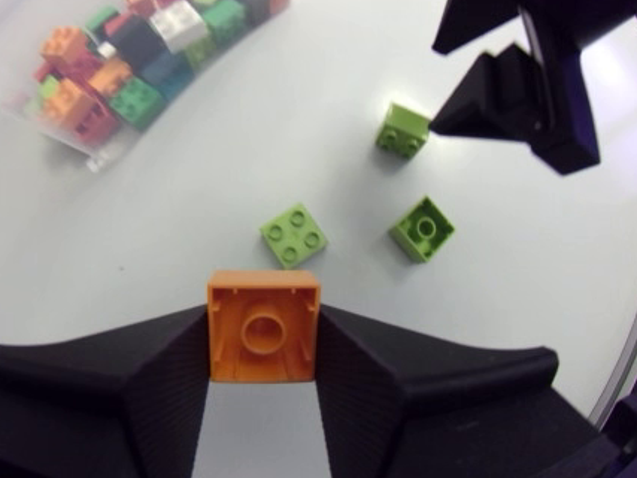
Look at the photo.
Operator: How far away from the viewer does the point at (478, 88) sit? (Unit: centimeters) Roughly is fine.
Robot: Roughly 12 centimeters
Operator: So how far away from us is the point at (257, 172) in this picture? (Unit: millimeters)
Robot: Roughly 231 millimeters
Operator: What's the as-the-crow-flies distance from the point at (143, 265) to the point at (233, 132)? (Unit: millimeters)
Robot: Roughly 117 millimeters
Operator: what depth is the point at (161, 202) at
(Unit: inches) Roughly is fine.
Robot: Roughly 9 inches
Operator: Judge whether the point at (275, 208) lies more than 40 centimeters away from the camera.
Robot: No
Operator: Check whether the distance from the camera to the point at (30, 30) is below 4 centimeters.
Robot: No
